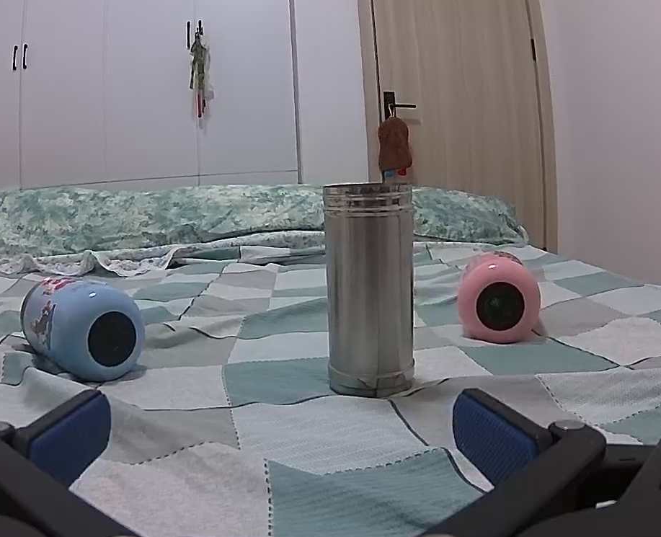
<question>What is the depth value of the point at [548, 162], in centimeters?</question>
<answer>Estimated at 241.5 cm.</answer>
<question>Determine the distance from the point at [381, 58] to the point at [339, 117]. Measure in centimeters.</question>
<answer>That's roughly 33.9 cm.</answer>
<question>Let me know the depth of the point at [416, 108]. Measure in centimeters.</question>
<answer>It's 231.9 cm away.</answer>
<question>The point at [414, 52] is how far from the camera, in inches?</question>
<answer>90.2 in, roughly.</answer>
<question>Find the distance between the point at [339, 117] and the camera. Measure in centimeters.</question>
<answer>Maybe 228.9 cm.</answer>
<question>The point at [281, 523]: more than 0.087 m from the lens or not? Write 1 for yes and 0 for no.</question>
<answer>1</answer>
